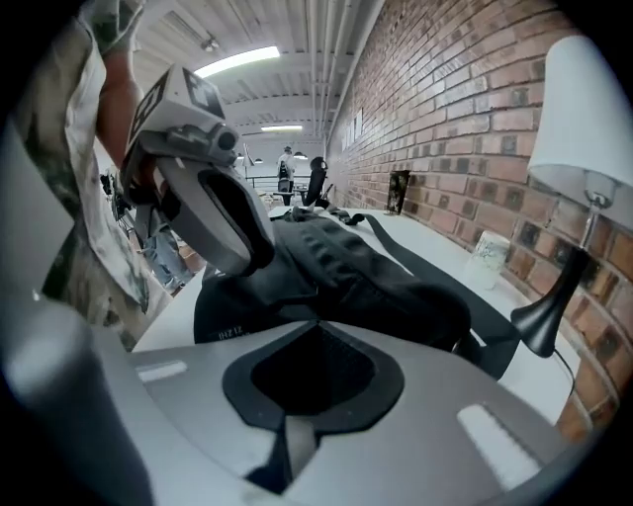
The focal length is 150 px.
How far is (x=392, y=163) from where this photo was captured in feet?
2.372

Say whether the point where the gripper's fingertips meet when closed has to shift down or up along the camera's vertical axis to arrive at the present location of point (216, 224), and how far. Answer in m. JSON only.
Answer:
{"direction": "up", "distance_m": 0.068}

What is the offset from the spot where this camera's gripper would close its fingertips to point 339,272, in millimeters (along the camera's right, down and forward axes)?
(26, -34, 22)

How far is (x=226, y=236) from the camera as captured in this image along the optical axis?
79mm

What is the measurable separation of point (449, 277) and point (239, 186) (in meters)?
0.281

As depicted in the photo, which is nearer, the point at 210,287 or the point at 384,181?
the point at 210,287

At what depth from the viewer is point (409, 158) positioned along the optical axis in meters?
0.551

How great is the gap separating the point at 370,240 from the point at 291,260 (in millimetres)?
233

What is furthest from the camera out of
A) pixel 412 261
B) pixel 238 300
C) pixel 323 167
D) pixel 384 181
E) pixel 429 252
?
pixel 323 167

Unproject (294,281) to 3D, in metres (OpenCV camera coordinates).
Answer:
(-0.022, 0.029, 0.134)

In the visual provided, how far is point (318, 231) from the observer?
192 mm

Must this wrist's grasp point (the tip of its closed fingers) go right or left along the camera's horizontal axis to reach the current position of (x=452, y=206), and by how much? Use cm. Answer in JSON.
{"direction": "right", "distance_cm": 41.8}

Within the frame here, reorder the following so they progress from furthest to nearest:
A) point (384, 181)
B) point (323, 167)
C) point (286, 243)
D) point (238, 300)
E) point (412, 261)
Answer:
point (323, 167) → point (384, 181) → point (412, 261) → point (286, 243) → point (238, 300)

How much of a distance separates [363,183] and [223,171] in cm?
135.7

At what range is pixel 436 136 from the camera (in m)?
0.368

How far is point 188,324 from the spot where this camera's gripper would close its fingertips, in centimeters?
13.7

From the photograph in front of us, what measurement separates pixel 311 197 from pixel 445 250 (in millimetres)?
1635

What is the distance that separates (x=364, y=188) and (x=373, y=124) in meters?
0.535

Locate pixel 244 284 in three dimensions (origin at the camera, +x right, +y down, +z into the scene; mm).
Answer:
(-69, 32, 130)

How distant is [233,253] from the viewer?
78 mm

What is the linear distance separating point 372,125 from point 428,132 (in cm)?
76.0

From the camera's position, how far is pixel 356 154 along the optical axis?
1.452 metres

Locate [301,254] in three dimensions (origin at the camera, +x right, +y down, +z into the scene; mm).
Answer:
(-18, 5, 156)

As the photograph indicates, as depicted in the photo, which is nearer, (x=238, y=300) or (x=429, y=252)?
(x=238, y=300)

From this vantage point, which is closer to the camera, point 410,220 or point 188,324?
point 188,324

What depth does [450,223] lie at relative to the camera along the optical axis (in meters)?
0.372

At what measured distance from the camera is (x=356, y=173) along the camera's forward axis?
58.01 inches
